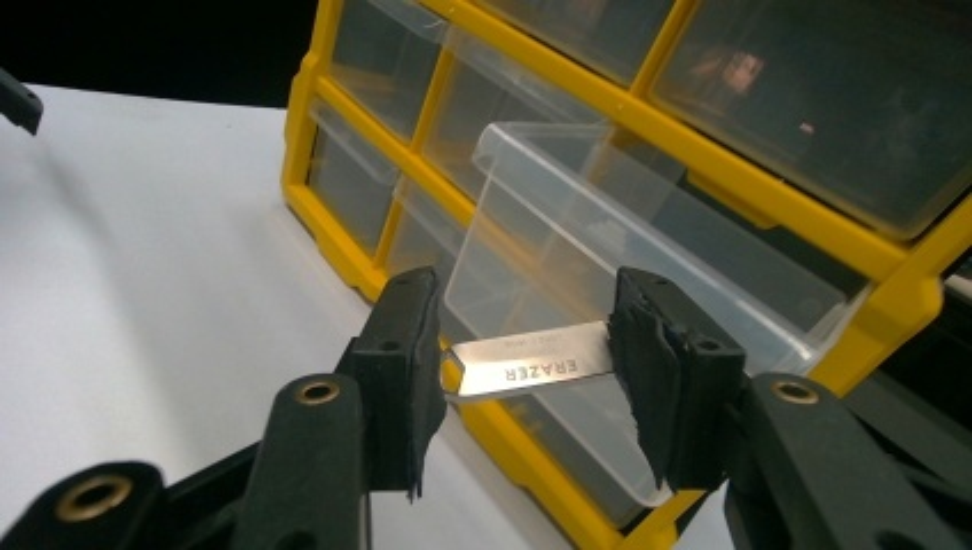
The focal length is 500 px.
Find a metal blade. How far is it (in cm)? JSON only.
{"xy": [514, 363], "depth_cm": 8.9}
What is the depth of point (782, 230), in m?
0.19
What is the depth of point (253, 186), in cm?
44.3
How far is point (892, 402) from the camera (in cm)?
135.2
